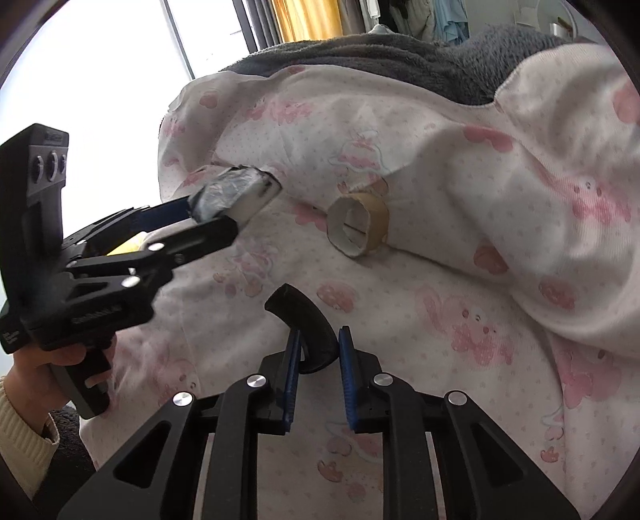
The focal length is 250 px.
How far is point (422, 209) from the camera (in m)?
0.151
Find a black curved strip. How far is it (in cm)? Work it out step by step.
Position in the image: (287, 302)
Edge pixels: (281, 286), (325, 367)
Size in pixels = √((325 − 281)² + (367 − 286)²) = 92 px
Real size ≈ 4.9 cm
Distance from the camera = focal length × real size / size in pixels = 250 × 4.9 / 92 = 13.3 cm
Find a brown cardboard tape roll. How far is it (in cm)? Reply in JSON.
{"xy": [376, 210], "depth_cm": 16.2}
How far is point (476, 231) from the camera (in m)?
0.141
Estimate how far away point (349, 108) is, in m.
0.180
